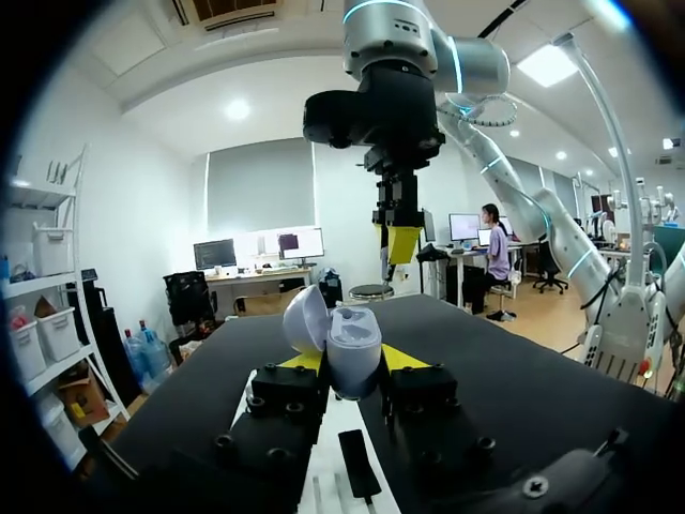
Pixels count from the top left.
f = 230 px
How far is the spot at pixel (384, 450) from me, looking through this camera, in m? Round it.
I'd estimate 0.16 m.
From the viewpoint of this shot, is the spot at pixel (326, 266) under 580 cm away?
Yes
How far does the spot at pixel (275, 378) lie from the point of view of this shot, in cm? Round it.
The camera is 7 cm from the spot at pixel (275, 378).
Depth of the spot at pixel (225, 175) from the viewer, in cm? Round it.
Approximately 256 cm.
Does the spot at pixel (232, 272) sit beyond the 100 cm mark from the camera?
Yes
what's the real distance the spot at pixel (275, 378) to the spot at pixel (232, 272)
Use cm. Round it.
About 264 cm, straight-line.
